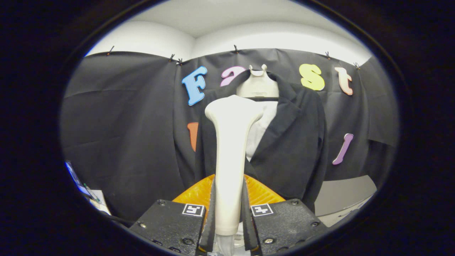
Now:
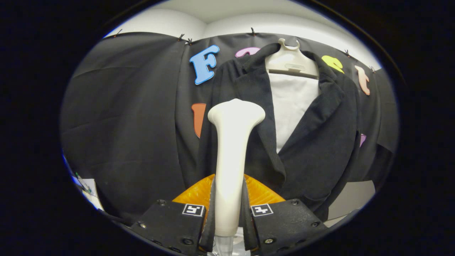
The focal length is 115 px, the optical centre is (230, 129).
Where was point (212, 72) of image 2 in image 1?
[203, 94]
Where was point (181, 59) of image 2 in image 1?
[174, 80]
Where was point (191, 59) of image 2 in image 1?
[183, 81]
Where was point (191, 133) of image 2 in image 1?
[189, 149]
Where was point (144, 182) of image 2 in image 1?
[148, 193]
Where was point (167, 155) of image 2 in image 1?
[169, 168]
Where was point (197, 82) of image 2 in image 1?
[190, 103]
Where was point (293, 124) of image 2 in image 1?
[257, 140]
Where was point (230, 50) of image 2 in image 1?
[216, 70]
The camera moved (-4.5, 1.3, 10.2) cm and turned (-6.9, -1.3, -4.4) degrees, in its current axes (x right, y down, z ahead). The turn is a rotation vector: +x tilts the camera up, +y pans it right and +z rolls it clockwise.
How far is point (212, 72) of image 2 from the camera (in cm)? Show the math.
Match in image 1: (203, 94)
Lens distortion: too large to triangulate
Depth by eye ≈ 64.8 cm
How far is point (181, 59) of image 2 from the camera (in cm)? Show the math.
Match in image 1: (174, 80)
Lens distortion: too large to triangulate
Depth by eye ≈ 66.2 cm
